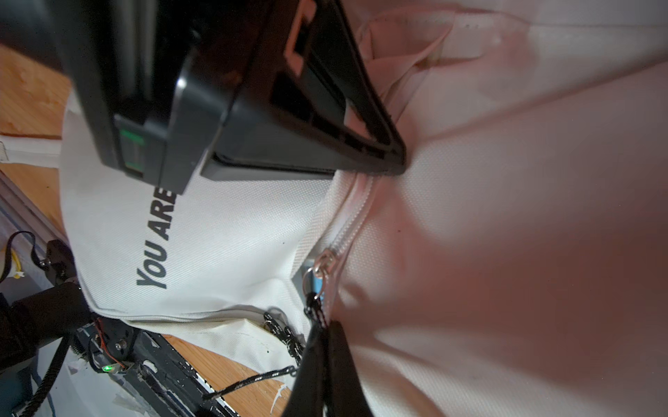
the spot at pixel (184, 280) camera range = 15.6 centimeters
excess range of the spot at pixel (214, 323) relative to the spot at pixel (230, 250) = 5.7 centimeters
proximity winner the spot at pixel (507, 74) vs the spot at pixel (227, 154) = the spot at pixel (227, 154)
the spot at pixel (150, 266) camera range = 16.3 centimeters
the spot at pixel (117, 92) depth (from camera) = 5.6 centimeters
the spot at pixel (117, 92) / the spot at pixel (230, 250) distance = 9.5 centimeters
